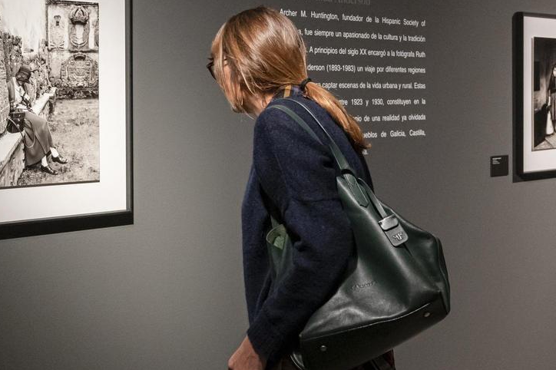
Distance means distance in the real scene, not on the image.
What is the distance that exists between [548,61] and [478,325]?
1.41 meters

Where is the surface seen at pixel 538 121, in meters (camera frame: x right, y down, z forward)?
(1.34, -0.33, 4.37)

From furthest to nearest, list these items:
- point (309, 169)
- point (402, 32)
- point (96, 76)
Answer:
point (402, 32), point (96, 76), point (309, 169)

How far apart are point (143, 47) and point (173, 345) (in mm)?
1039

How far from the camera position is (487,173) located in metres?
4.16

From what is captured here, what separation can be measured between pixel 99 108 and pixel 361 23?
51.2 inches

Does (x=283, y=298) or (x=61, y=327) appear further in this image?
(x=61, y=327)

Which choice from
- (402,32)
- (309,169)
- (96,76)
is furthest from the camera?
(402,32)

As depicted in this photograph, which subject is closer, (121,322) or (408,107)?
(121,322)

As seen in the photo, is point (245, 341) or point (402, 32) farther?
point (402, 32)

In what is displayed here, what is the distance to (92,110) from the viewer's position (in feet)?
8.92

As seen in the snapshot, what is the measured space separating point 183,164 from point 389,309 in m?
1.35

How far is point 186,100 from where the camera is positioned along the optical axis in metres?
3.00

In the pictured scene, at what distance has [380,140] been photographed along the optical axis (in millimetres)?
3656

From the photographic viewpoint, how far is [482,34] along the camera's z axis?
409cm

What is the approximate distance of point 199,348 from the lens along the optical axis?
309 cm

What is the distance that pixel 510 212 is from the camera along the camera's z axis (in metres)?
4.29

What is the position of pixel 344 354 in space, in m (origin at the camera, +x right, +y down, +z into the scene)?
(0.14, 0.36, 1.85)

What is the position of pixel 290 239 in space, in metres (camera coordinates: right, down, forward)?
(0.03, 0.12, 1.90)

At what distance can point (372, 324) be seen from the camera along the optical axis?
6.01 ft

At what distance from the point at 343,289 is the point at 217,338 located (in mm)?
1359

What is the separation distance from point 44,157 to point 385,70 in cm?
162

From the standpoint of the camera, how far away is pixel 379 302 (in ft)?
6.05
